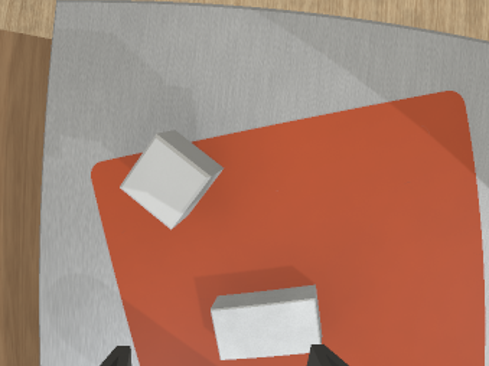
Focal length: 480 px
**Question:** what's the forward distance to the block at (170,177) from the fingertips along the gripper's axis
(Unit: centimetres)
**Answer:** 8.7 cm

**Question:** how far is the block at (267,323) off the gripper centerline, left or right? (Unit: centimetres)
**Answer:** 3.2 cm to the right

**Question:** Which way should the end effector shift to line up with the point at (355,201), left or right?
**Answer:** Right

